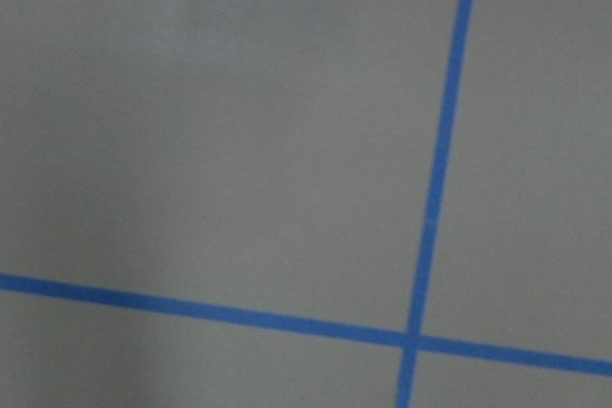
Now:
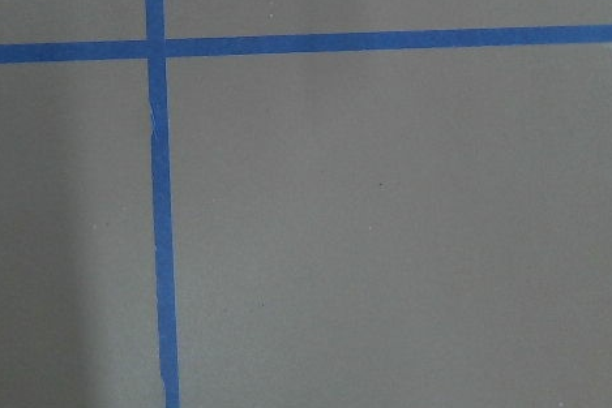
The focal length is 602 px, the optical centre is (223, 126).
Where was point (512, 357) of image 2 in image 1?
out of view
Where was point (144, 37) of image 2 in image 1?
[403, 329]
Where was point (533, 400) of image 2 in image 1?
out of view
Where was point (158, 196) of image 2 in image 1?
out of view
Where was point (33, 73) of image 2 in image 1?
[311, 347]
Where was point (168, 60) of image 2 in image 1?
[419, 352]
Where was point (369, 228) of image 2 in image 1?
out of view
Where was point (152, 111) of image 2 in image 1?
[401, 397]
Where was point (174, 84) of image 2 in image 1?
[424, 377]
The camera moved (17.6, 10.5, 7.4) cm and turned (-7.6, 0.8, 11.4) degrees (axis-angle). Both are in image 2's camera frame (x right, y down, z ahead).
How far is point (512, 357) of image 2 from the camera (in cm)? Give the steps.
Same point in image 1: out of view, so can't triangulate
Estimated depth ≈ 35.5 cm
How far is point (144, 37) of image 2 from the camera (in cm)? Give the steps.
Same point in image 1: (403, 329)
Lens distortion: small
Without the rotation = (403, 329) rotated by (7.6, -0.8, -11.4) degrees = (416, 206)
Shift in x = 416 - 144 = 272 px
Pixels from centre = 416 - 223 = 193 px
Depth = (focal length · move right - pixels from centre · move ahead) / shift = (602 · 17.6 - 193 · 7.4) / 272 = (10595.2 - 1428.2) / 272 = 9167 / 272 = 33.7 cm
